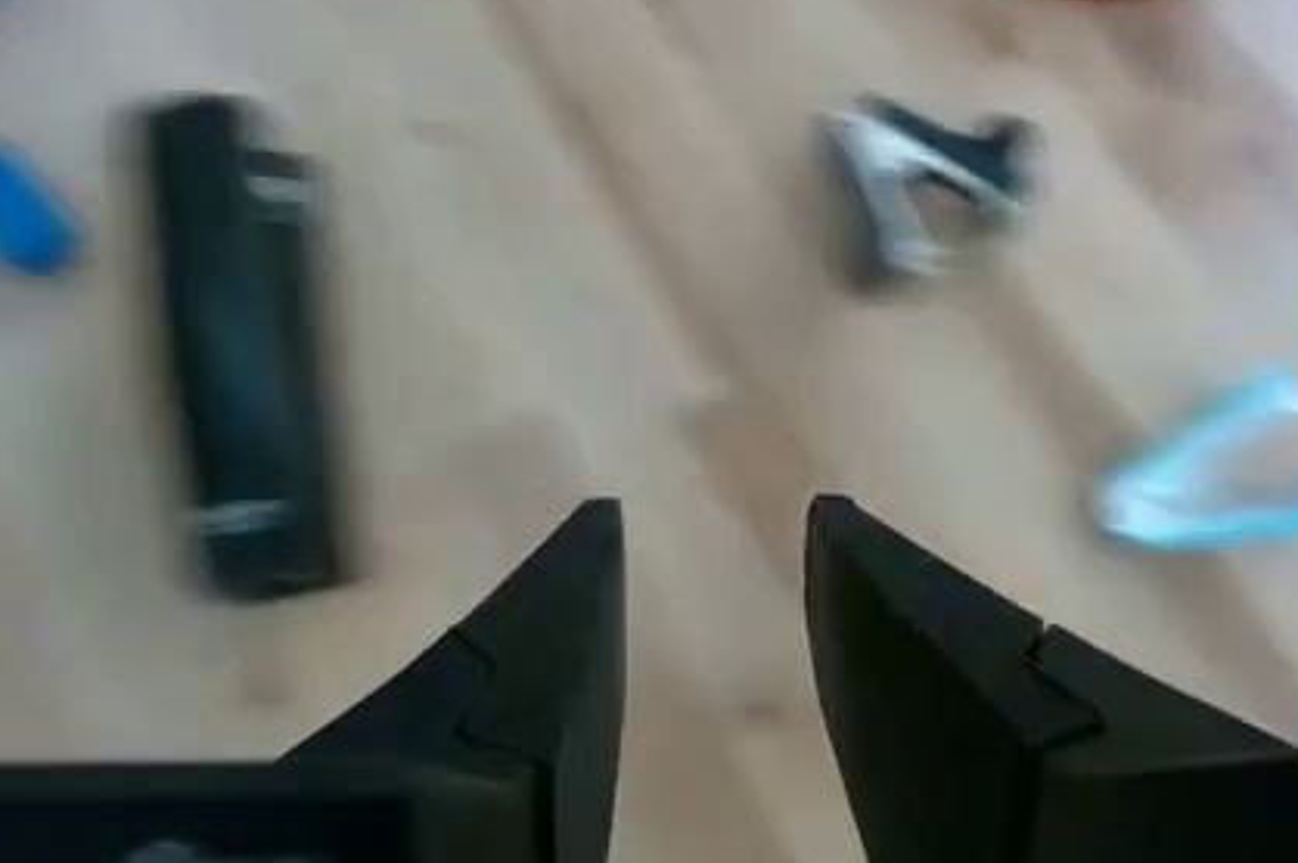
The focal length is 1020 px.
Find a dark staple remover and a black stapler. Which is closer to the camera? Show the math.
Dark staple remover: at (926, 166), depth ≈ 26.9 cm
Black stapler: at (243, 339), depth ≈ 22.7 cm
Comparison: 22.7 < 26.9
Closer to the camera: black stapler
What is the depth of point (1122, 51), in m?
0.298
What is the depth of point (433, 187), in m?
0.285
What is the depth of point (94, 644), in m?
0.250
